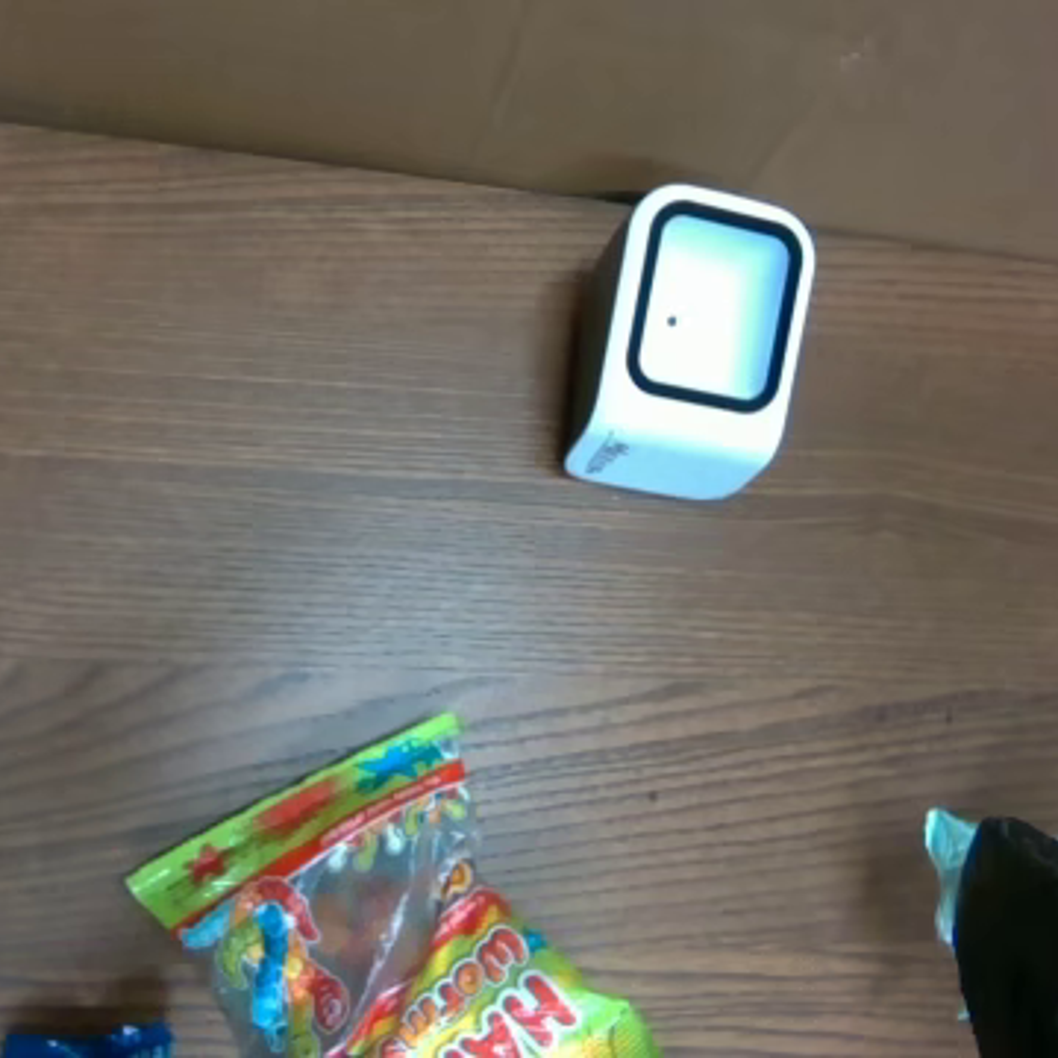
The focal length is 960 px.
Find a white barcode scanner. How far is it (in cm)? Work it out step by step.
Position in the image: (706, 265)
Endpoints: (660, 492), (717, 191)
Size in the image = sqrt((717 - 660)**2 + (492 - 191)**2) = 306 px
Physical size ~ 13.6 cm
Distance = focal length * physical size / size in the image = 960 * 13.6 / 306 = 42.7 cm
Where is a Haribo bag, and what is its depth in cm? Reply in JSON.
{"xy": [377, 959], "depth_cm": 35.6}
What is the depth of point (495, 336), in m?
0.477
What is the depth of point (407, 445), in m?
0.453
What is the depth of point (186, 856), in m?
0.374
